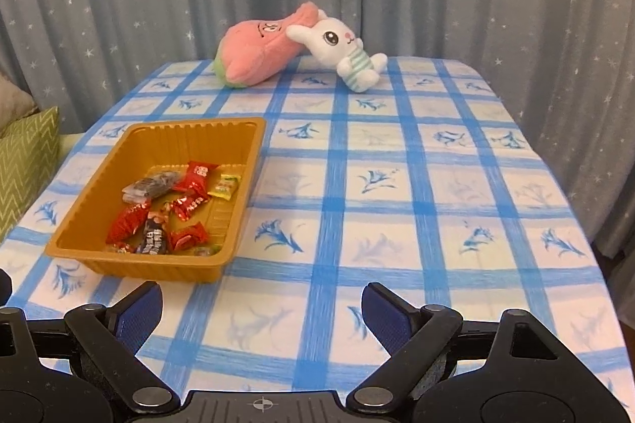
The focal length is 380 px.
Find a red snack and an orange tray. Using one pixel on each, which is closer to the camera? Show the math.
Red snack: at (191, 236), depth ≈ 43.0 cm
Orange tray: at (231, 143), depth ≈ 54.4 cm
Comparison: 43.0 < 54.4
Answer: red snack
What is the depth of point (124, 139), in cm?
53.1
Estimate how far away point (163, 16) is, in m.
0.933
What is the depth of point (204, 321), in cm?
35.8
